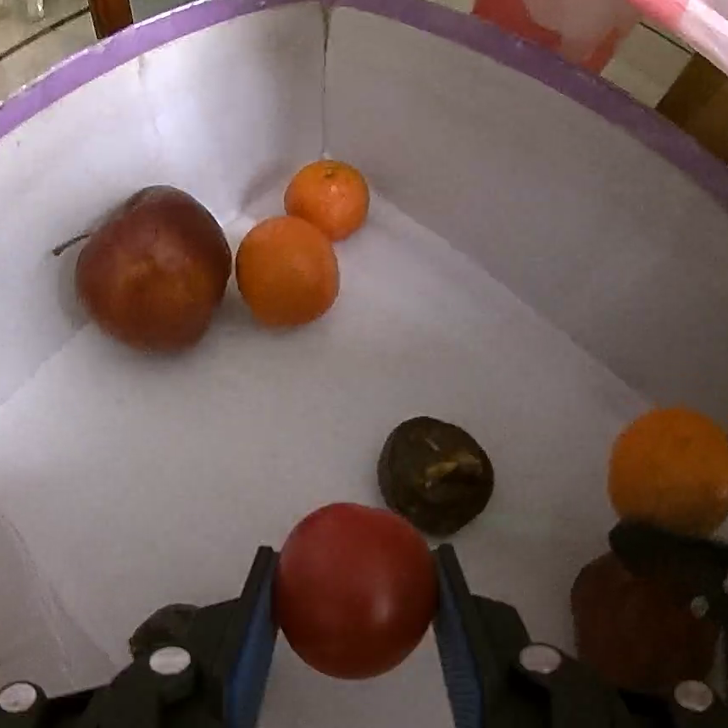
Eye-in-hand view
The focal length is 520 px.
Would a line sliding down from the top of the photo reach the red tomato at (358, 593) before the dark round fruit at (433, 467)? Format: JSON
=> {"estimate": "no"}
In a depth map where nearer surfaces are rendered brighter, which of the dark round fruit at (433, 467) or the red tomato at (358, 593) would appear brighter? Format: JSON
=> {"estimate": "the red tomato"}
